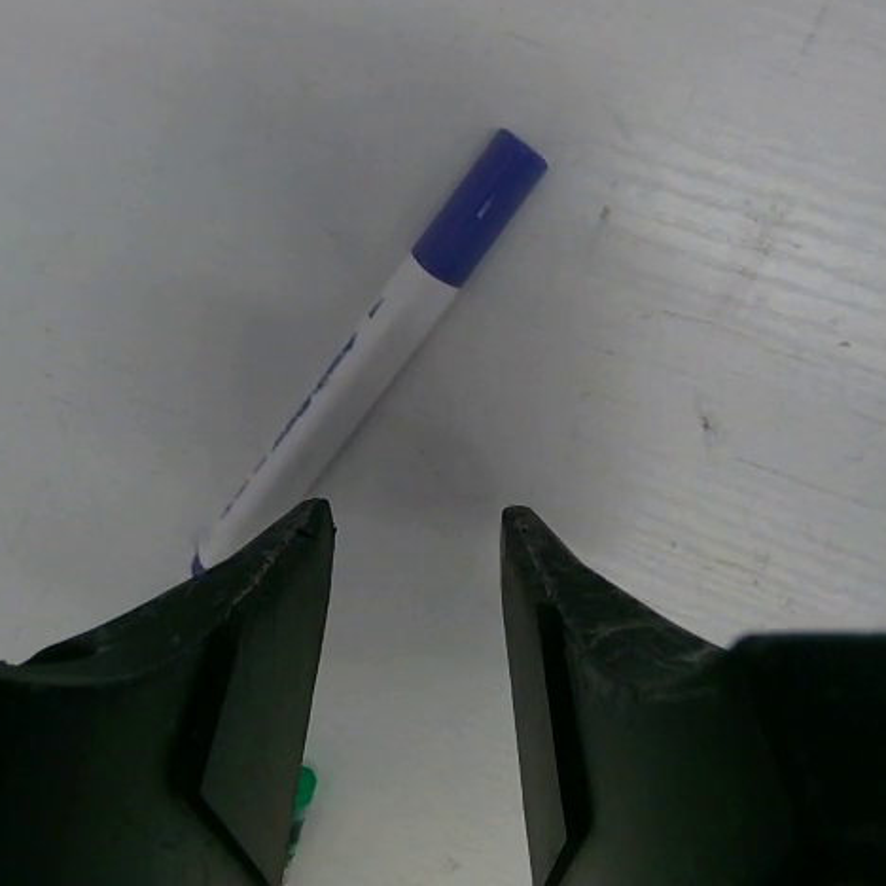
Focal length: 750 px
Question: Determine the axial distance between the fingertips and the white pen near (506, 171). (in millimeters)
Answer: About 49 millimeters.

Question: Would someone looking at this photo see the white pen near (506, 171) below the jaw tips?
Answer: No.

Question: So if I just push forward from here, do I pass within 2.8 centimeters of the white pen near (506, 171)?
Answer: No.

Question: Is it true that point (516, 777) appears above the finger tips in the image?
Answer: No.

